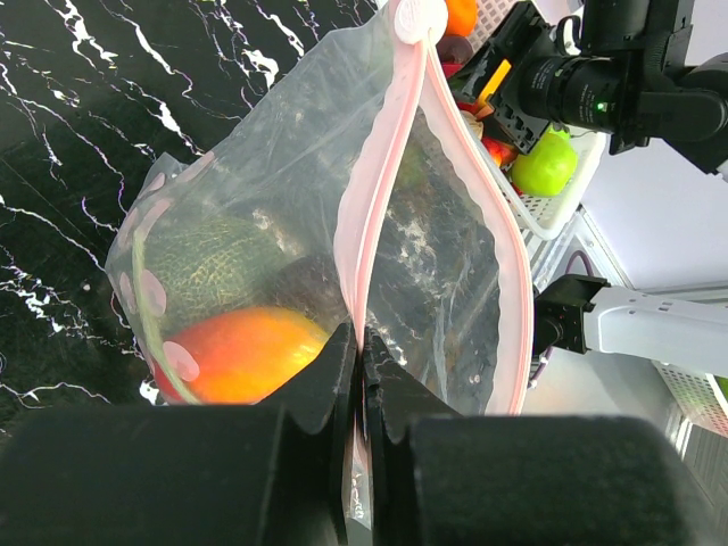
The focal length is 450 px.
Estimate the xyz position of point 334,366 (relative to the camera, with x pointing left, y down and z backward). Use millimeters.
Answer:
(7, 21, -102)

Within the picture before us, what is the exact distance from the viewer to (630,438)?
3.4 cm

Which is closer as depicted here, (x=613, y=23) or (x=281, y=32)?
(x=613, y=23)

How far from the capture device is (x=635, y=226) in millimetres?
737

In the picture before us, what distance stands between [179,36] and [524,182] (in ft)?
1.395

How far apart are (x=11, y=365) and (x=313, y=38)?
1.438 ft

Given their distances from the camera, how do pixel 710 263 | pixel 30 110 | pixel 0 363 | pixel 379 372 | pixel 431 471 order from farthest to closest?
pixel 710 263 → pixel 30 110 → pixel 0 363 → pixel 379 372 → pixel 431 471

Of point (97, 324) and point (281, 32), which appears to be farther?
point (281, 32)

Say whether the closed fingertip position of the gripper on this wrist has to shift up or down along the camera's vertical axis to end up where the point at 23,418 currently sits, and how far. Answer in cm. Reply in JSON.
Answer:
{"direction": "down", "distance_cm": 8.4}

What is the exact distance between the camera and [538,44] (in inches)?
16.19

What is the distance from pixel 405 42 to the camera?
0.474 feet

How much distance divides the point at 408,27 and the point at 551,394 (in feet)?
2.073

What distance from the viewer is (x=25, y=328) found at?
334 mm

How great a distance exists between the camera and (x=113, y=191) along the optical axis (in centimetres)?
37.8

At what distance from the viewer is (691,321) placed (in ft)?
1.310

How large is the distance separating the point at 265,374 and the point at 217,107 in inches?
11.96

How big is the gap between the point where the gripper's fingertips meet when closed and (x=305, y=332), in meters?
0.119

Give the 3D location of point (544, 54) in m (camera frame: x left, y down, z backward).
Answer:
(-0.170, -0.212, -0.418)

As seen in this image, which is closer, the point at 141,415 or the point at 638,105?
the point at 141,415

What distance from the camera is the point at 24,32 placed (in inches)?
14.11

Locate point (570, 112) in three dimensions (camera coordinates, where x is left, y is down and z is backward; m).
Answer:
(-0.178, -0.144, -0.383)

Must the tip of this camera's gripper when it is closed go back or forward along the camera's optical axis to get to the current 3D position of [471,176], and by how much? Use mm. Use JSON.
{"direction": "forward", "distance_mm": 19}

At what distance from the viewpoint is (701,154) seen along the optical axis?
1.055 feet

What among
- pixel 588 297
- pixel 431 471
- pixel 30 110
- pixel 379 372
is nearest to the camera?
pixel 431 471

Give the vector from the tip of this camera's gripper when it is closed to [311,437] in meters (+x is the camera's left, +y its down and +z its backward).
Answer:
(0.003, -0.004, 0.107)

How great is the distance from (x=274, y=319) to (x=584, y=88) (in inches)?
12.35
